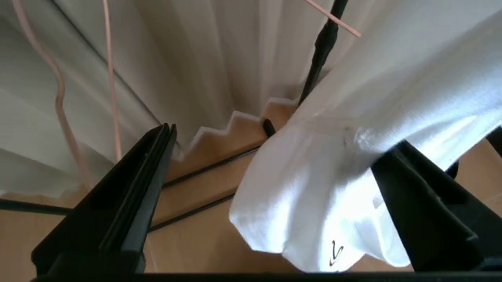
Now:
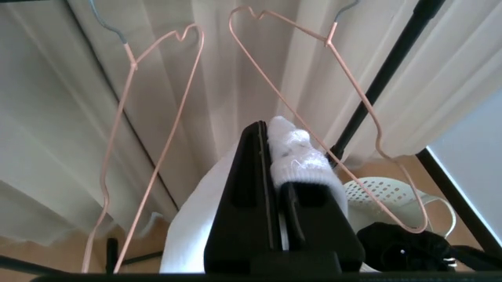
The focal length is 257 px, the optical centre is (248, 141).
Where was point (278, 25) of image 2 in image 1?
out of view
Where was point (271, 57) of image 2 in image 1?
out of view
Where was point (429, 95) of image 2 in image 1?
out of view
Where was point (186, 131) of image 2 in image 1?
[161, 53]
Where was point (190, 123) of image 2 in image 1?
[163, 41]
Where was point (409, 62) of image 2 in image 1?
out of view
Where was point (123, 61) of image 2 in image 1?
out of view
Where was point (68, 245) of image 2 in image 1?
[78, 194]
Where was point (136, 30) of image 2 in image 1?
out of view
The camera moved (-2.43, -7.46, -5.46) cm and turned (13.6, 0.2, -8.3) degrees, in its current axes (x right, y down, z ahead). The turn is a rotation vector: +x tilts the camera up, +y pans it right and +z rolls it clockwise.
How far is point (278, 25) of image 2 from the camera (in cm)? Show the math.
In image 1: out of view, so can't triangulate
Estimated depth ≈ 56.1 cm
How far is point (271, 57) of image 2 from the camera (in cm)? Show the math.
In image 1: out of view, so can't triangulate
Estimated depth ≈ 63.4 cm
